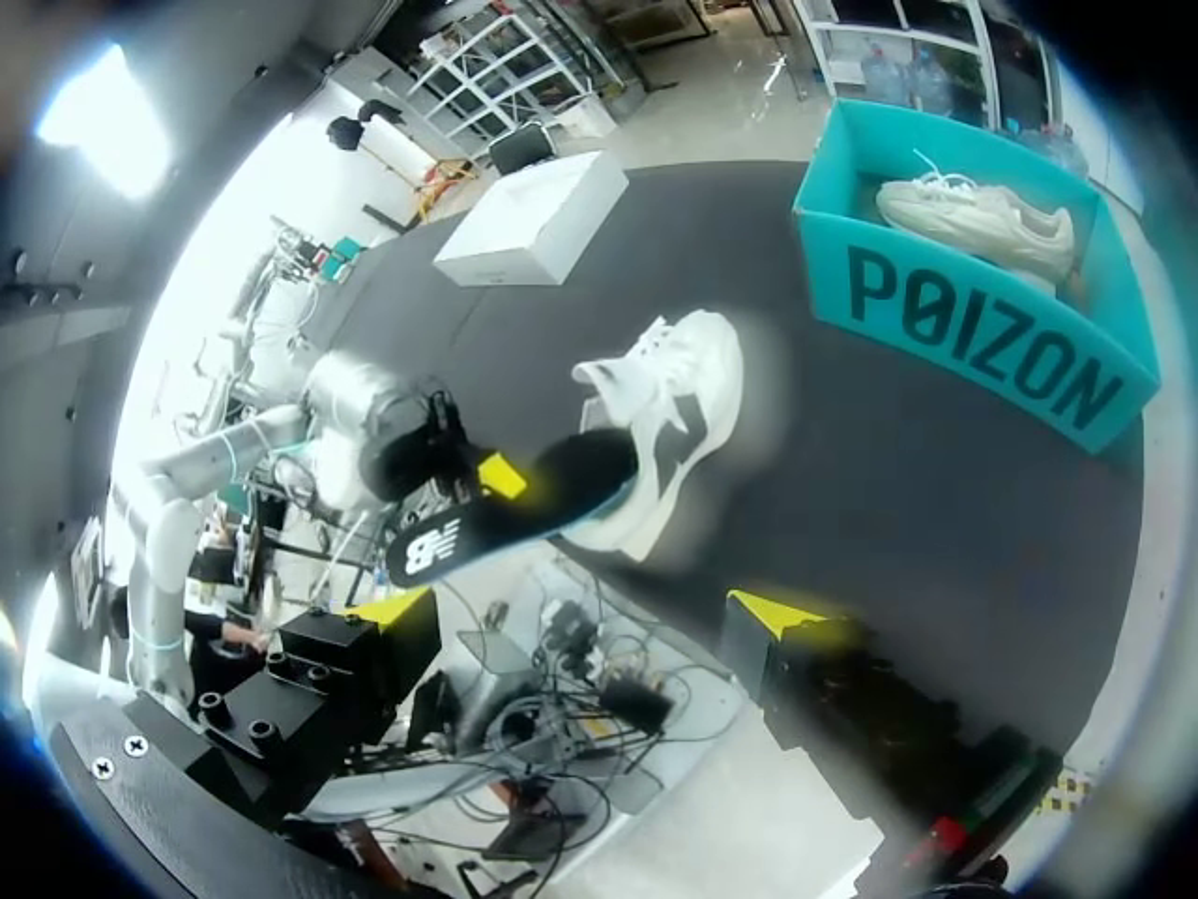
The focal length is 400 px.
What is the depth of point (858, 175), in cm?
35.5
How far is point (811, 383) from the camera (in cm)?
36.3
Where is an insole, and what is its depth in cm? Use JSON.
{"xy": [517, 517], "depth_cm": 31.4}
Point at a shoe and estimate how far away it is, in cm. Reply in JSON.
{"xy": [665, 427], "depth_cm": 36.0}
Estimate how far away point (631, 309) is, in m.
0.537
